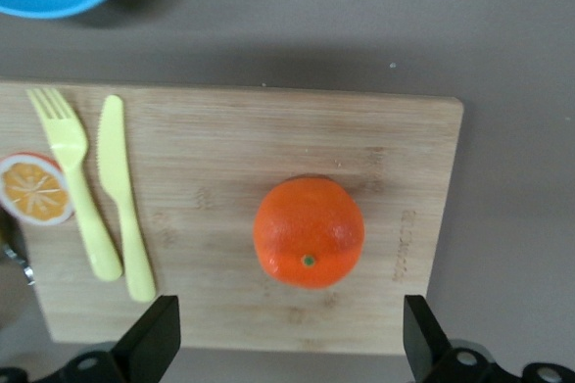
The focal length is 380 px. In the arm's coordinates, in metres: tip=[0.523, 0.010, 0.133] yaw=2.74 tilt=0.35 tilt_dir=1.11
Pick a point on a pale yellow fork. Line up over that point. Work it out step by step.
Pale yellow fork: at (70, 175)
Spot straight below the gripper: (302, 203)
Offset right in the picture ≈ -0.165 m
Offset up in the picture ≈ 0.007 m
Picture right, in the arm's axes = (cos(yaw), sin(yaw)) = (cos(2.74), sin(2.74)) = (-0.920, 0.391)
Picture up, in the arm's axes = (-sin(yaw), cos(yaw)) = (-0.391, -0.920)
Move = offset right × picture right + offset up × picture up = -0.165 × (-0.920, 0.391) + 0.007 × (-0.391, -0.920) = (0.149, -0.071) m
Target = tip + move = (0.523, 0.010) + (0.149, -0.071) = (0.672, -0.061) m
Distance to move = √(0.149² + (-0.071)²) = 0.165 m
Lined up before moving (within 0.02 m)? 0.165 ≥ 0.02, so no
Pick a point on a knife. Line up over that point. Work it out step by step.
Knife: at (122, 195)
Spot straight below the gripper: (302, 203)
Offset right in the picture ≈ -0.134 m
Offset up in the picture ≈ -0.012 m, ignoring height (the point only appears above the landing spot because of the viewpoint)
Picture right, in the arm's axes = (cos(yaw), sin(yaw)) = (cos(2.74), sin(2.74)) = (-0.920, 0.391)
Picture up, in the arm's axes = (-sin(yaw), cos(yaw)) = (-0.391, -0.920)
Move = offset right × picture right + offset up × picture up = -0.134 × (-0.920, 0.391) + (-0.012) × (-0.391, -0.920) = (0.128, -0.041) m
Target = tip + move = (0.523, 0.010) + (0.128, -0.041) = (0.651, -0.031) m
Distance to move = √(0.128² + (-0.041)²) = 0.134 m
Lined up before moving (within 0.02 m)? 0.134 ≥ 0.02, so no
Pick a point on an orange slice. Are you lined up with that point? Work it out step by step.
Orange slice: at (34, 189)
Spot straight below the gripper: (302, 203)
Offset right in the picture ≈ -0.198 m
Offset up in the picture ≈ -0.006 m, ignoring height (the point only appears above the landing spot because of the viewpoint)
Picture right, in the arm's axes = (cos(yaw), sin(yaw)) = (cos(2.74), sin(2.74)) = (-0.920, 0.391)
Picture up, in the arm's axes = (-sin(yaw), cos(yaw)) = (-0.391, -0.920)
Move = offset right × picture right + offset up × picture up = -0.198 × (-0.920, 0.391) + (-0.006) × (-0.391, -0.920) = (0.185, -0.072) m
Target = tip + move = (0.523, 0.010) + (0.185, -0.072) = (0.708, -0.062) m
Distance to move = √(0.185² + (-0.072)²) = 0.199 m
Lined up (within 0.02 m)? 0.199 ≥ 0.02, so no
